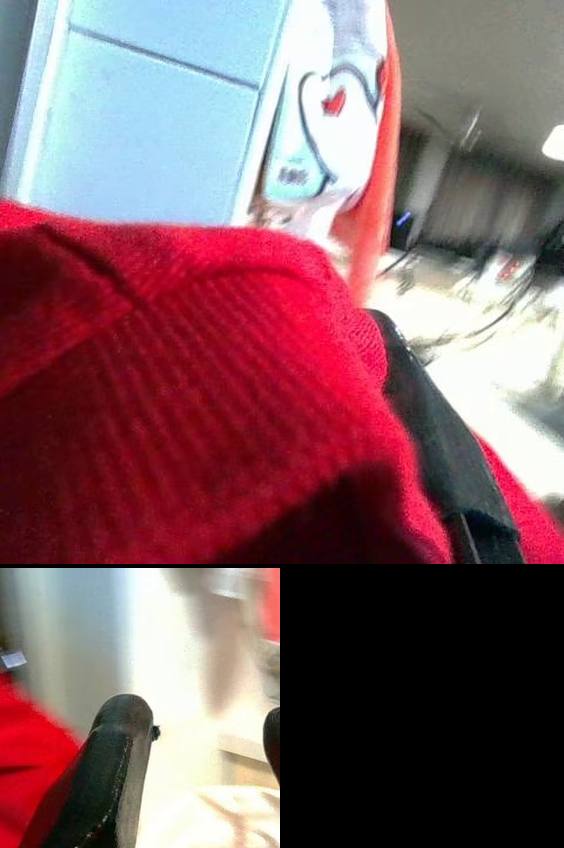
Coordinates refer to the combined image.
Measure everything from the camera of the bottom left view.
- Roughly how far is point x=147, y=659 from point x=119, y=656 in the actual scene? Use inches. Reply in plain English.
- A straight line from point x=147, y=659 to point x=119, y=656 would be 1.3 inches long.
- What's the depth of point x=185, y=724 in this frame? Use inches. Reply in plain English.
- Seen from the camera, point x=185, y=724 lies at a depth of 20.1 inches.
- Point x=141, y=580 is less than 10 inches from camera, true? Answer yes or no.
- No
